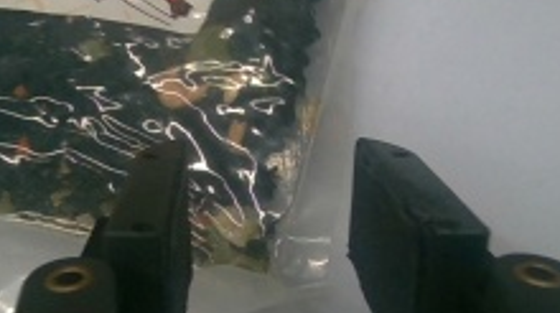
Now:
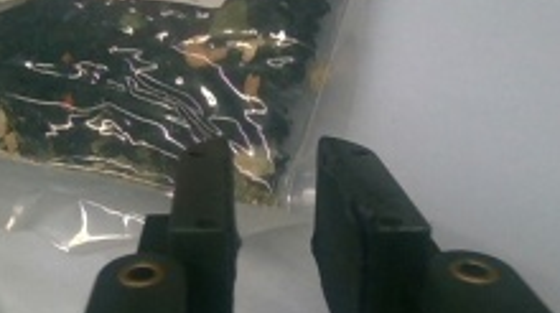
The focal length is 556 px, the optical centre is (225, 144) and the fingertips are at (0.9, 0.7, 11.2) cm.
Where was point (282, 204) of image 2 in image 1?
[275, 275]
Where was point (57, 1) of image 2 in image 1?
[7, 19]
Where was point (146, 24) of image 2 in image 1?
[111, 52]
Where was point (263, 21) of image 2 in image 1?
[246, 53]
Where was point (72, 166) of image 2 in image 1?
[31, 222]
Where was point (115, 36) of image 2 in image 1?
[76, 66]
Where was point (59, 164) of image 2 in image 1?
[17, 219]
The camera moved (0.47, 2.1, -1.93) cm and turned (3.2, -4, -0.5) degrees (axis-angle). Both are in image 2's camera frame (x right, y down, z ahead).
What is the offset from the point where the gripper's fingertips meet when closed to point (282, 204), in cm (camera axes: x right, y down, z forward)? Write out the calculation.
Same point in image 1: (275, 275)
Lens distortion: small
With the camera's turn undone = (275, 275) rotated by (-3.2, 4, 0.5) degrees = (314, 310)
Disparity in y = 310 - 204 = 106 px
Pixels from centre = 310 - 144 = 166 px
Depth = (focal length * move down - pixels from centre * move ahead) / disparity = (556 * 2.1 - 166 * (-1.93)) / 106 = (1167.6 - (-320.38)) / 106 = 1487.98 / 106 = 14.0 cm
Right of the camera = (x - centre x) * depth / focal length = (282 - 225) * 14.0 / 556 = 1.4 cm
Down from the camera = (y - centre y) * depth / focal length = (204 - 144) * 14.0 / 556 = 1.5 cm
From the fingertips = (right, down, depth) - fingertips = (1.4, 1.5, 14.0) - (0.9, 0.7, 11.2) = (0.5, 0.8, 2.8) cm
Would closing now pinch that exact spot? no
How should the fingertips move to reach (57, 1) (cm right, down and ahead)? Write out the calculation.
Same point in image 1: (7, 19)
Lens distortion: small
With the camera's turn undone = (7, 19) rotated by (-3.2, 4, 0.5) degrees = (54, 52)
Disparity in y = 52 - 1 = 51 px
Pixels from centre = 52 - 144 = -92 px
Depth = (focal length * move down - pixels from centre * move ahead) / disparity = (556 * 2.1 - (-92) * (-1.93)) / 51 = (1167.6 - 177.56) / 51 = 990.04 / 51 = 19.4 cm
Right of the camera = (x - centre x) * depth / focal length = (57 - 225) * 19.4 / 556 = -5.9 cm
Down from the camera = (y - centre y) * depth / focal length = (1 - 144) * 19.4 / 556 = -5.0 cm
From the fingertips = (right, down, depth) - fingertips = (-5.9, -5.0, 19.4) - (0.9, 0.7, 11.2) = (-6.8, -5.7, 8.2) cm
Would closing now pinch that exact spot? no
